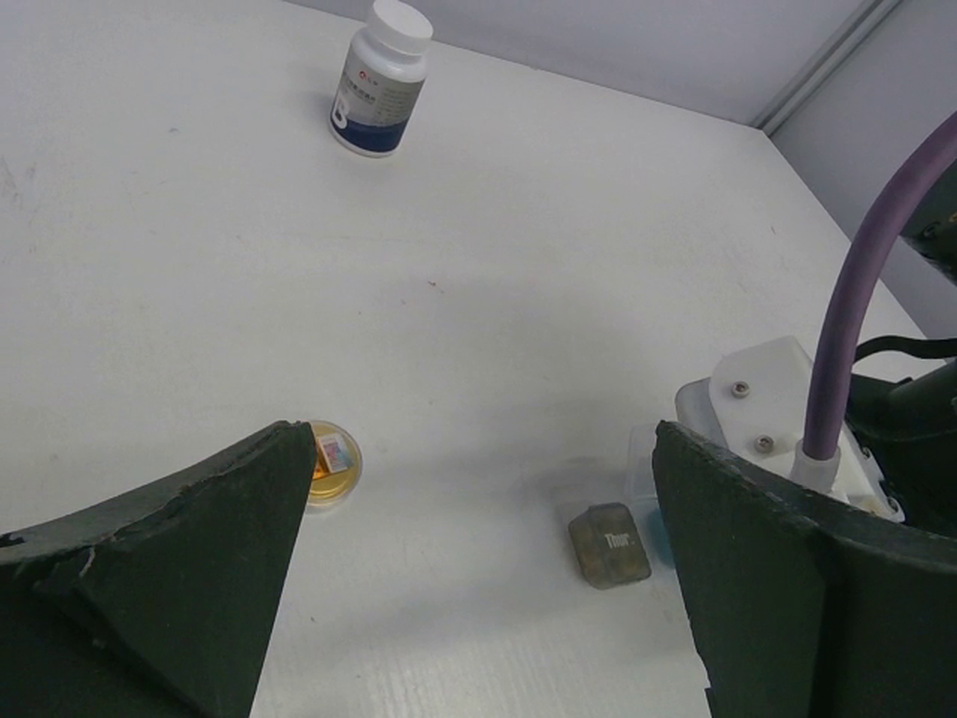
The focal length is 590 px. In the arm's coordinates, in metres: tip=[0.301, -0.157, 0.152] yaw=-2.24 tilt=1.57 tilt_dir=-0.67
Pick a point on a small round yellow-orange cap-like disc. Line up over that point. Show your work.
Small round yellow-orange cap-like disc: at (337, 489)
Where the gripper would land: (343, 590)
Gap right in the picture: about -0.013 m
Gap up in the picture: about 0.037 m
Picture right, in the arm's axes = (cos(yaw), sin(yaw)) = (cos(-2.24), sin(-2.24)) = (-0.620, -0.784)
Picture up, in the arm's axes = (-sin(yaw), cos(yaw)) = (0.784, -0.620)
Move = gap right * picture right + gap up * picture up = -0.013 * (-0.620, -0.784) + 0.037 * (0.784, -0.620) = (0.037, -0.013) m
Target = tip + move = (0.301, -0.157) + (0.037, -0.013) = (0.338, -0.170) m
Length of the move = sqrt(0.037^2 + (-0.013)^2) = 0.039 m
Already lined up (within 0.02 m)? 0.039 >= 0.02, so no
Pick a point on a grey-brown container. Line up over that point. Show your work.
Grey-brown container: at (609, 545)
Where the gripper would land: (343, 590)
Gap right in the picture: about 0.121 m
Gap up in the picture: about 0.034 m
Picture right, in the arm's axes = (cos(yaw), sin(yaw)) = (cos(-2.24), sin(-2.24)) = (-0.620, -0.784)
Picture up, in the arm's axes = (-sin(yaw), cos(yaw)) = (0.784, -0.620)
Move = gap right * picture right + gap up * picture up = 0.121 * (-0.620, -0.784) + 0.034 * (0.784, -0.620) = (-0.048, -0.116) m
Target = tip + move = (0.301, -0.157) + (-0.048, -0.116) = (0.253, -0.273) m
Length of the move = sqrt((-0.048)^2 + (-0.116)^2) = 0.126 m
Already lined up (within 0.02 m)? 0.126 >= 0.02, so no
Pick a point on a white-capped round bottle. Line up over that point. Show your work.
White-capped round bottle: at (379, 77)
Where the gripper would land: (343, 590)
Gap right in the picture: about -0.043 m, ignoring height (the point only appears right of the landing spot because of the viewpoint)
Gap up in the picture: about 0.281 m
Picture right, in the arm's axes = (cos(yaw), sin(yaw)) = (cos(-2.24), sin(-2.24)) = (-0.620, -0.784)
Picture up, in the arm's axes = (-sin(yaw), cos(yaw)) = (0.784, -0.620)
Move = gap right * picture right + gap up * picture up = -0.043 * (-0.620, -0.784) + 0.281 * (0.784, -0.620) = (0.247, -0.141) m
Target = tip + move = (0.301, -0.157) + (0.247, -0.141) = (0.548, -0.298) m
Length of the move = sqrt(0.247^2 + (-0.141)^2) = 0.284 m
Already lined up (within 0.02 m)? 0.284 >= 0.02, so no
